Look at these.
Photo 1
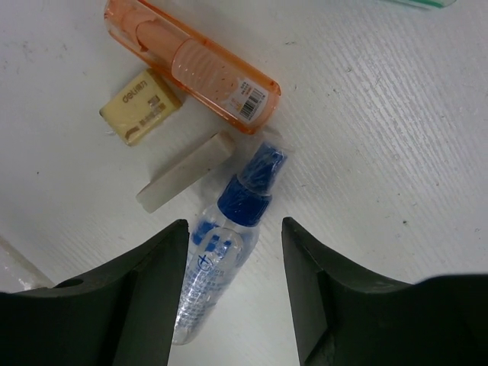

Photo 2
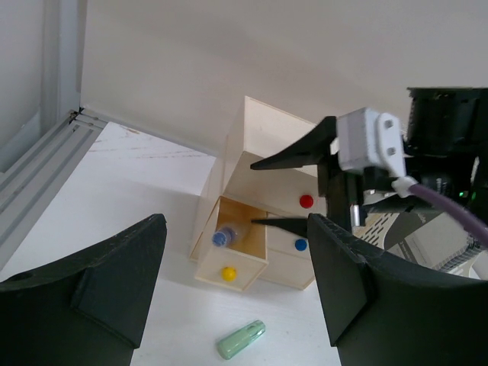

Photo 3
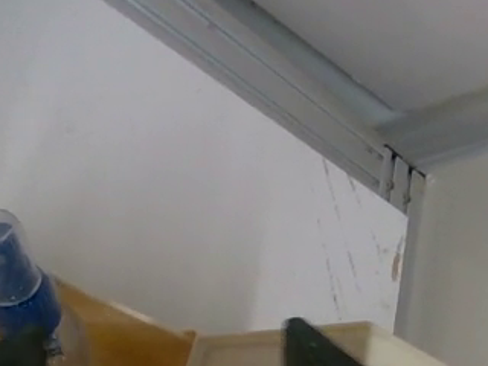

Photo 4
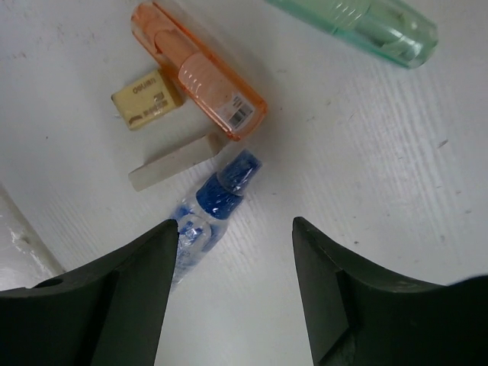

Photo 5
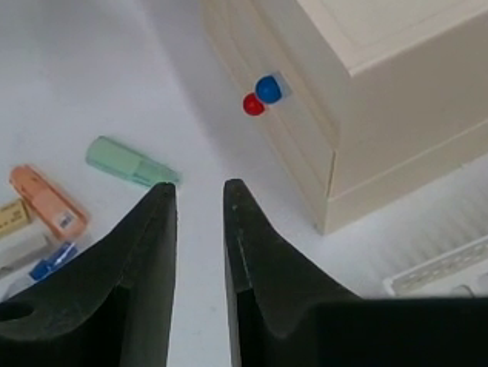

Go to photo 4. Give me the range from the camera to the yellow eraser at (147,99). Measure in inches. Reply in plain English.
The z-distance from the camera to the yellow eraser at (147,99) is 6.4 inches.

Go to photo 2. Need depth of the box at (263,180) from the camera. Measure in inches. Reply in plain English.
The estimated depth of the box at (263,180) from the camera is 15.5 inches.

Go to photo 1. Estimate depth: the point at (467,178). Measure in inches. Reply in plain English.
The distance from the camera to the point at (467,178) is 5.9 inches.

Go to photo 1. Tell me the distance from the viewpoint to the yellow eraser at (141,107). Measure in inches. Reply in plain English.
The camera sees the yellow eraser at (141,107) at a depth of 5.5 inches.

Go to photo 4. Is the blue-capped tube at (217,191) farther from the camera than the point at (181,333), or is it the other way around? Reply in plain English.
Measured from the camera, the farther of the blue-capped tube at (217,191) and the point at (181,333) is the point at (181,333).

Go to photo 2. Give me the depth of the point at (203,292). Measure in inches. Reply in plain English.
The point at (203,292) lies at roughly 18.6 inches from the camera.

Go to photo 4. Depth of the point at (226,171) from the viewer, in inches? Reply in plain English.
Measured from the camera, the point at (226,171) is 6.3 inches away.

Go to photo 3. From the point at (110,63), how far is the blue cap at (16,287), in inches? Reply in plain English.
In the real scene, the point at (110,63) and the blue cap at (16,287) are separated by 10.6 inches, point to point.

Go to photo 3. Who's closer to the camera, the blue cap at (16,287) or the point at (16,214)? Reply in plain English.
Of the point at (16,214) and the blue cap at (16,287), the one nearer the lens is the blue cap at (16,287).

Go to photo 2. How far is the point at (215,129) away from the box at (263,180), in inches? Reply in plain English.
The segment joining the point at (215,129) and the box at (263,180) has a length of 15.4 inches.

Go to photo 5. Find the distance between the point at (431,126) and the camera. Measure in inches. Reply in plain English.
From where the picture was taken, the point at (431,126) is about 15.0 inches away.

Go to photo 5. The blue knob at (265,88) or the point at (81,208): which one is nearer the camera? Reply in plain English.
For the blue knob at (265,88) versus the point at (81,208), closer to the camera is the blue knob at (265,88).

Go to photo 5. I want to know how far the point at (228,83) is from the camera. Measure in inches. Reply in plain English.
Measured from the camera, the point at (228,83) is 21.6 inches away.

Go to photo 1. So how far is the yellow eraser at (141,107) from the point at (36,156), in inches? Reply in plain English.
The distance from the yellow eraser at (141,107) to the point at (36,156) is 3.0 inches.

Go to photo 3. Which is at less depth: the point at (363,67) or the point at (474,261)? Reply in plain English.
Of the point at (474,261) and the point at (363,67), the one nearer the lens is the point at (474,261).

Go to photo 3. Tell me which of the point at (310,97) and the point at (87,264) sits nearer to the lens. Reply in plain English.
Between the point at (310,97) and the point at (87,264), the one more in the foreground is the point at (87,264).

